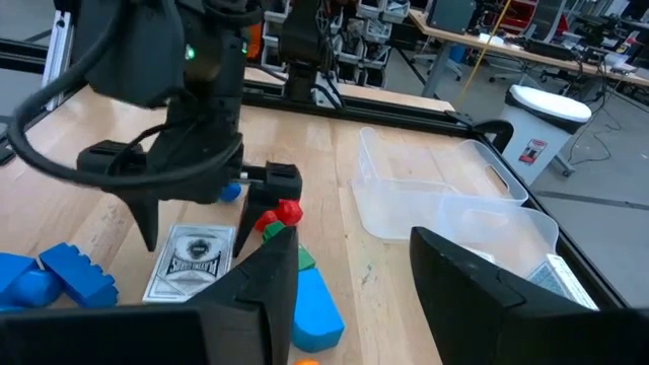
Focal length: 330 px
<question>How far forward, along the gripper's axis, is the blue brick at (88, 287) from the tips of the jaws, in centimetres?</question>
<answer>11.5 cm</answer>
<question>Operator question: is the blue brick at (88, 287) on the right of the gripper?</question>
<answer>no</answer>
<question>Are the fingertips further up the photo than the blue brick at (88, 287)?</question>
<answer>yes</answer>
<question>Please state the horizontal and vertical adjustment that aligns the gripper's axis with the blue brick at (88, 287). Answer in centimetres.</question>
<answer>left by 19.9 cm and down by 11.1 cm</answer>
